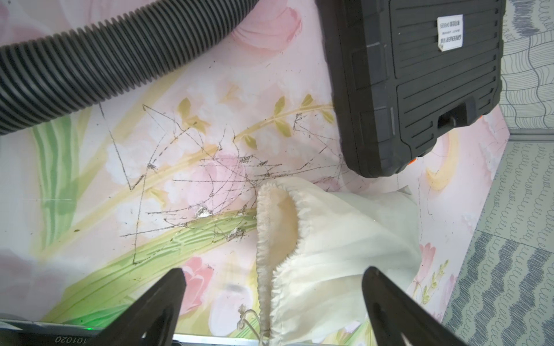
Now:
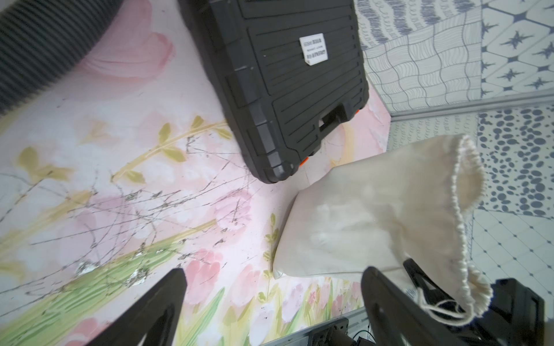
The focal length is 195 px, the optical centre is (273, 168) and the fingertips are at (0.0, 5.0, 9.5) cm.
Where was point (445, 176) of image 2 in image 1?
out of view
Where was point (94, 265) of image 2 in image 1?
[208, 212]
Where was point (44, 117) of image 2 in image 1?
[199, 75]
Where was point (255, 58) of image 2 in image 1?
[390, 35]
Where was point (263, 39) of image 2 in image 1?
[401, 14]
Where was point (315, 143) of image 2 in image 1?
[429, 143]
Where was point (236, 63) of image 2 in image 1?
[369, 38]
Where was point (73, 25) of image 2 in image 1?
out of view
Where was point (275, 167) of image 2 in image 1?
[383, 160]
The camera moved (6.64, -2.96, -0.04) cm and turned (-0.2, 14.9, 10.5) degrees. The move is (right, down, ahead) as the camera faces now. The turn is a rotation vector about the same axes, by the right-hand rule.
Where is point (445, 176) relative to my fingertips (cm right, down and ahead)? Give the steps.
Match in image 1: out of view, so can't triangulate
Depth ≈ 18.3 cm
Right of the camera = (x − centre x) × depth / focal length = (445 − 273) × 18.3 / 195 = 16.1 cm
Down from the camera = (y − centre y) × depth / focal length = (176 − 168) × 18.3 / 195 = 0.8 cm
Offset = (right, down, depth) − fingertips = (16.1, 0.8, 18.3) − (0.0, 5.0, 9.5) = (16.1, -4.2, 8.8) cm
Between the fingers? no
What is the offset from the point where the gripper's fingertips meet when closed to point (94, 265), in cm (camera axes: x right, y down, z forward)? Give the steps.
Match in image 1: (208, 212)
Lens distortion: small
Without the rotation = (208, 212) rotated by (0.2, -14.9, -10.5) degrees = (156, 234)
Parallax in x = 156 − 94 = 62 px
Pixels from centre = 156 − 273 = -117 px
Depth = (focal length × move right − pixels from centre × move ahead) / parallax = (195 × 6.64 − (-117) × (-0.04)) / 62 = (1294.8 − 4.68) / 62 = 1290.12 / 62 = 20.8 cm
Right of the camera ≈ -19.2 cm
Down from the camera ≈ 9.7 cm
Offset = (right, down, depth) − fingertips = (-19.2, 9.7, 20.8) − (0.0, 5.0, 9.5) = (-19.2, 4.7, 11.3) cm
Between the fingers? no
